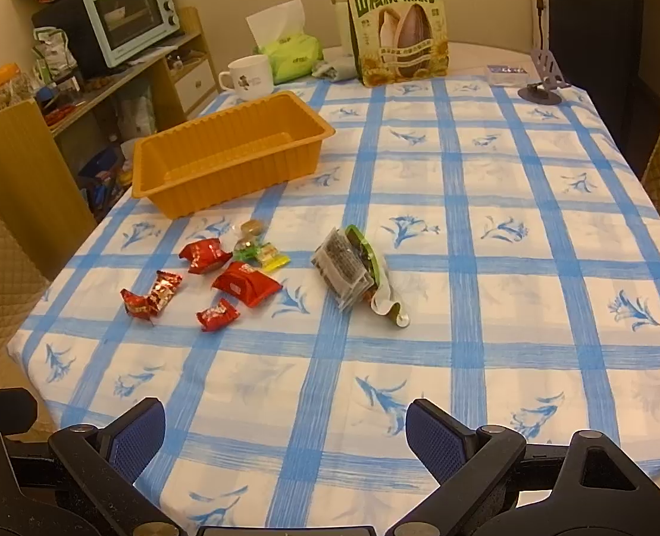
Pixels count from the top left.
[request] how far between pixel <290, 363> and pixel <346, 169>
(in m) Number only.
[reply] 0.323
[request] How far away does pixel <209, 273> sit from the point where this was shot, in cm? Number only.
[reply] 48.7
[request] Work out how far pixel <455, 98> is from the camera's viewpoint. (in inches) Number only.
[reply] 29.9
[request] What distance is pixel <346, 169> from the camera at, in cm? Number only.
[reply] 61.0
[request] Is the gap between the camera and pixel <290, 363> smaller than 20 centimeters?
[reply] no
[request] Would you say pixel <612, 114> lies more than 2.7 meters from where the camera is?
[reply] no
